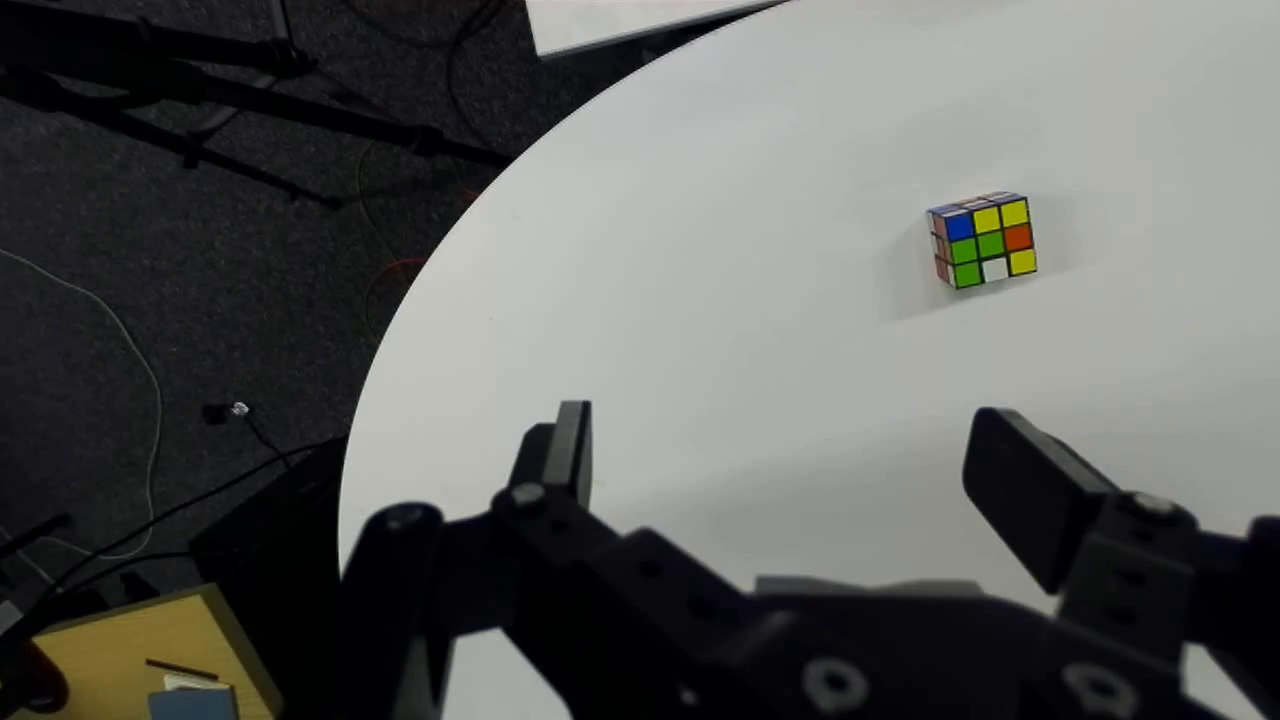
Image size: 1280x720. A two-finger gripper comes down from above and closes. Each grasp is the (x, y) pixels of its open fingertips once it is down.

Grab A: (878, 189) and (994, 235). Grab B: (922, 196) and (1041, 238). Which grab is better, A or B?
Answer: B

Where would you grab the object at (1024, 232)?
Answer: [[982, 174], [986, 295]]

